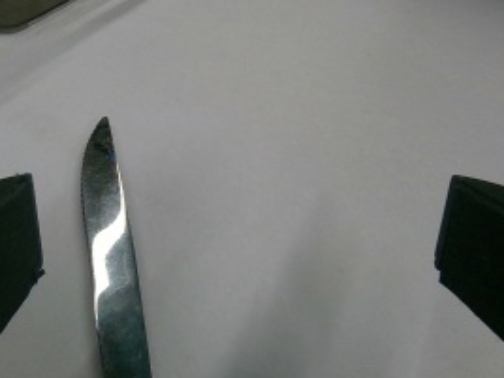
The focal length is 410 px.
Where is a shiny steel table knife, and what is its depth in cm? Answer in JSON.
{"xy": [111, 266], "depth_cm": 13.3}
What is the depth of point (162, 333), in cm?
12.5
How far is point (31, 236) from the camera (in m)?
0.085
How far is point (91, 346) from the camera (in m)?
0.120
